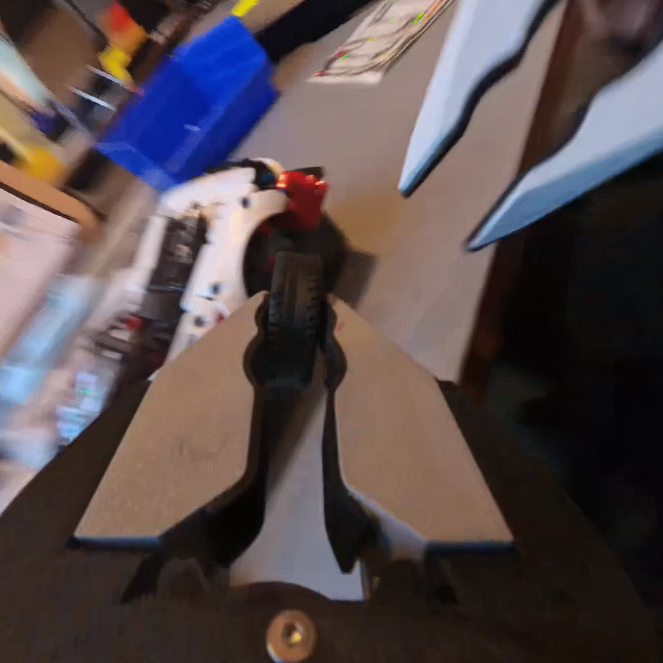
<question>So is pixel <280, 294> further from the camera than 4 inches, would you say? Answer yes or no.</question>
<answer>Yes</answer>
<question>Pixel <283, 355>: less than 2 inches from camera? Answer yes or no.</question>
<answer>No</answer>
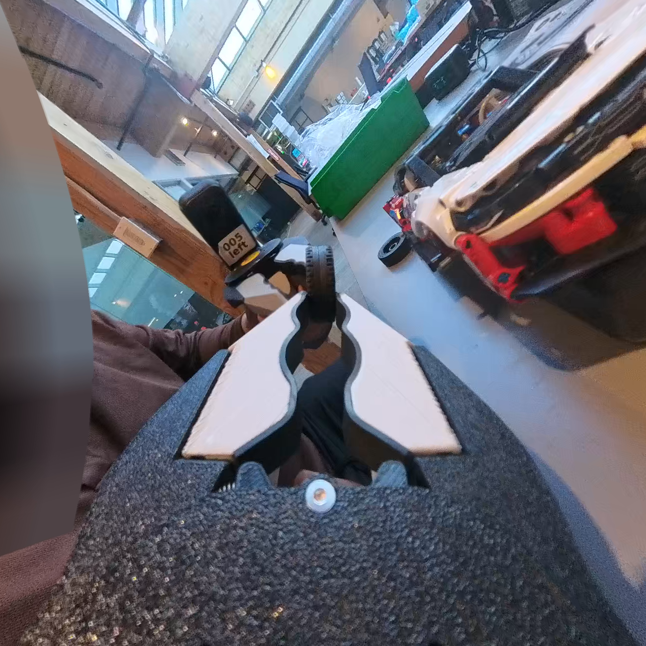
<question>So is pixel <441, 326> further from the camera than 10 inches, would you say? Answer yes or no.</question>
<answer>No</answer>
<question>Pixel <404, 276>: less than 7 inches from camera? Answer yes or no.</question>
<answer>No</answer>
